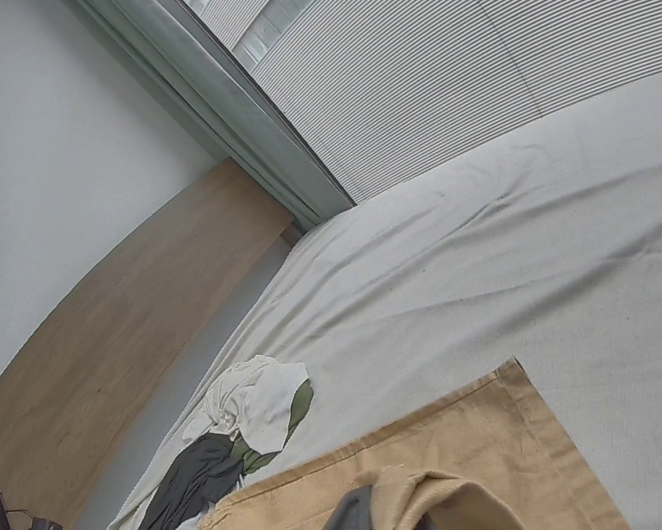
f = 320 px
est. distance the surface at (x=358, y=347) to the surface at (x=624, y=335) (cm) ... 36.8
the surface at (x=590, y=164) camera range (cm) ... 43.3
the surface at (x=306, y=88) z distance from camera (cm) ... 119.9
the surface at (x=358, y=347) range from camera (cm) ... 49.9
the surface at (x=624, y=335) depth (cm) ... 21.0
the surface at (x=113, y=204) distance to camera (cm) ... 105.8
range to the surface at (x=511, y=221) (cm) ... 46.4
